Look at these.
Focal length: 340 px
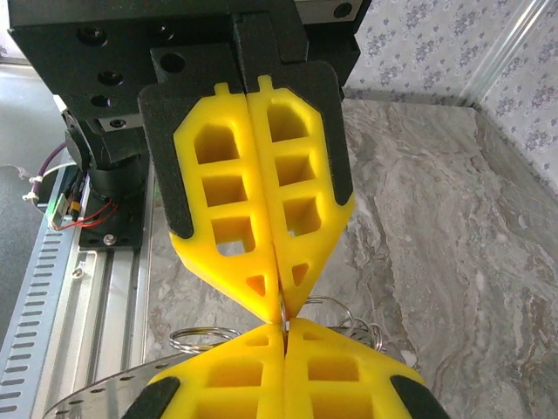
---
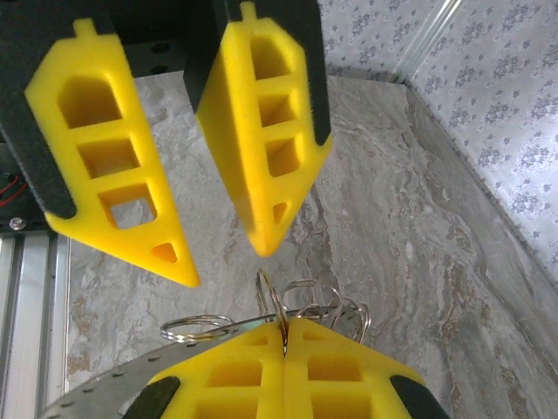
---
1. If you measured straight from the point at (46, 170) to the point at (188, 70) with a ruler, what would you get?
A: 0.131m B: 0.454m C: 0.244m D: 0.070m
D
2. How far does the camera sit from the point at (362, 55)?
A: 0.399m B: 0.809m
B
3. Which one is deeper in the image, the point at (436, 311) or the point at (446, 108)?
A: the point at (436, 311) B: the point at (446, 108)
B
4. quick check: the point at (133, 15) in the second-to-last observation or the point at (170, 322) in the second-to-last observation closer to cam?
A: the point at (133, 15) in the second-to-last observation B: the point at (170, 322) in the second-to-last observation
A
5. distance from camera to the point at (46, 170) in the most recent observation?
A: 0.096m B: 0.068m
B
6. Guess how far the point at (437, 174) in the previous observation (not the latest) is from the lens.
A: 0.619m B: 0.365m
A
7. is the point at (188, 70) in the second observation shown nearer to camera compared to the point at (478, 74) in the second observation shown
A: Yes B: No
A
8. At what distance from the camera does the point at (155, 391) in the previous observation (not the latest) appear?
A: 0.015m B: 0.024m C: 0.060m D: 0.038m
C
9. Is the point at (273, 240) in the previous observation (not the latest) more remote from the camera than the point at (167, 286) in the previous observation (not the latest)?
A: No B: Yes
A
